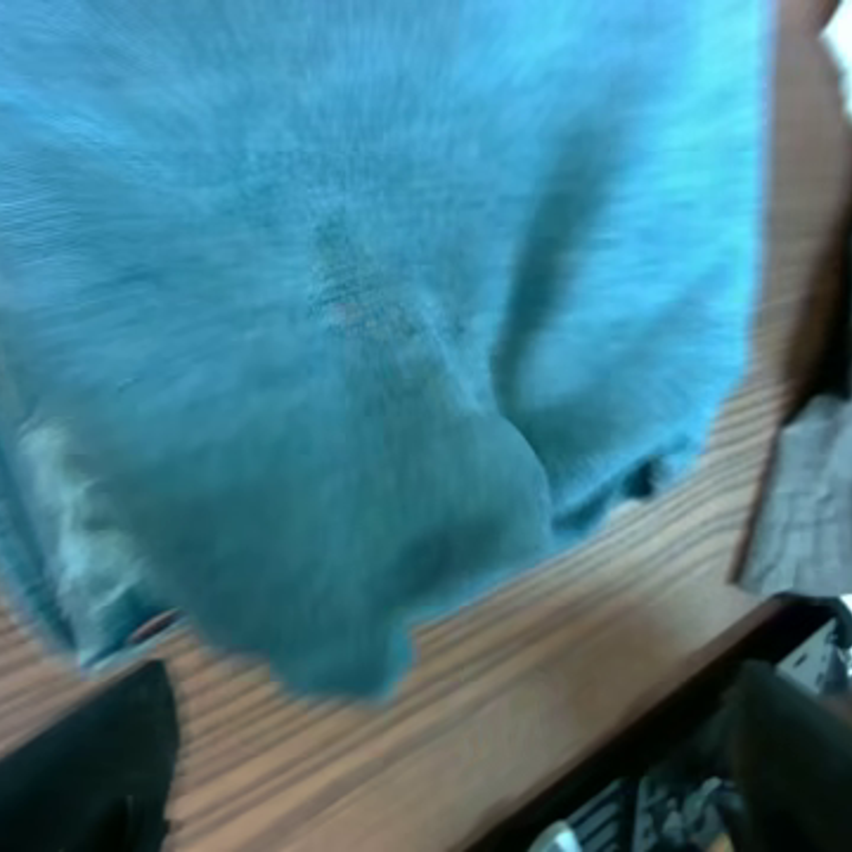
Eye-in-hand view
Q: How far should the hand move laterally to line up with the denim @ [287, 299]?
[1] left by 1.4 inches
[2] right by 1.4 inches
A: 1
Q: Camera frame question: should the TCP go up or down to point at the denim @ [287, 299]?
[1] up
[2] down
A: 1
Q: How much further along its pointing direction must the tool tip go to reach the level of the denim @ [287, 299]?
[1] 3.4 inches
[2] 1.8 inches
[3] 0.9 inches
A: 1
